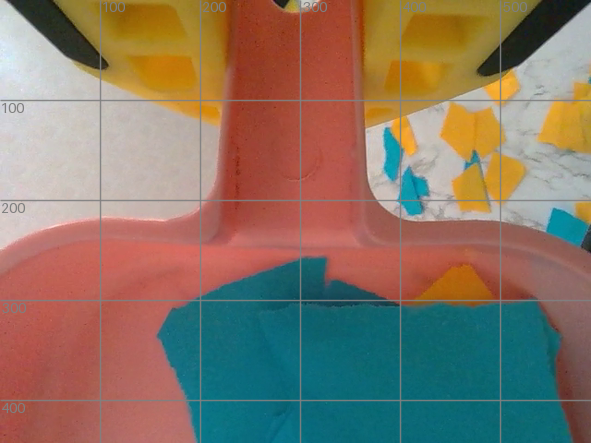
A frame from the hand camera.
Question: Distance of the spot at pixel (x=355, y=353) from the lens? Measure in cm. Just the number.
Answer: 8.7

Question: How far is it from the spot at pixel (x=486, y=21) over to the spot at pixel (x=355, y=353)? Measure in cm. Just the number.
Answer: 7.3

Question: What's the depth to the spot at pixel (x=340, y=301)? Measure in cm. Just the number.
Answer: 9.0

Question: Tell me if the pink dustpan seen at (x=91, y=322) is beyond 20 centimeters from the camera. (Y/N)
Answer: N

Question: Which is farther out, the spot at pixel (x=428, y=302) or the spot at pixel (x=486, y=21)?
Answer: spot at pixel (x=428, y=302)

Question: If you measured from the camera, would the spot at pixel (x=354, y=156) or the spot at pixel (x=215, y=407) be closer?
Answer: spot at pixel (x=354, y=156)

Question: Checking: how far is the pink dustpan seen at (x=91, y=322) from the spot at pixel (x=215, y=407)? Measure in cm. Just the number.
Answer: 3.7

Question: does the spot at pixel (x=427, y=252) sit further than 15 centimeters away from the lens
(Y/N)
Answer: N

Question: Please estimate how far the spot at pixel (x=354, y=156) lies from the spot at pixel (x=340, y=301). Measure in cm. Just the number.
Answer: 4.1

